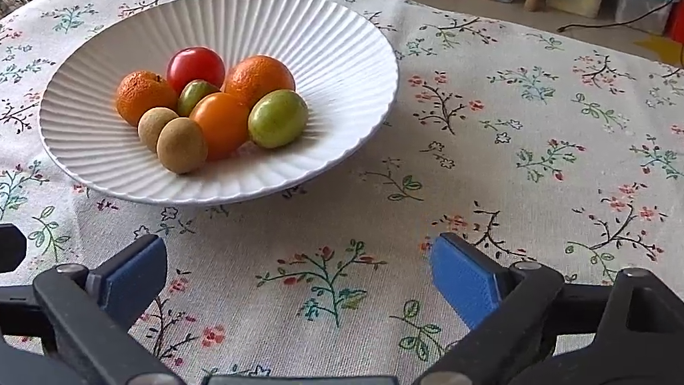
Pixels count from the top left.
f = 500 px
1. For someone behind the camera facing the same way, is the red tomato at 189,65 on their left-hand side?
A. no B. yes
B. yes
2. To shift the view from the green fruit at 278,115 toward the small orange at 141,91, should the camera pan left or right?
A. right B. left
B. left
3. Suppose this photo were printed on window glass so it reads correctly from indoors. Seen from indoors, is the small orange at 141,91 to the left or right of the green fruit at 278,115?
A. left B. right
A. left
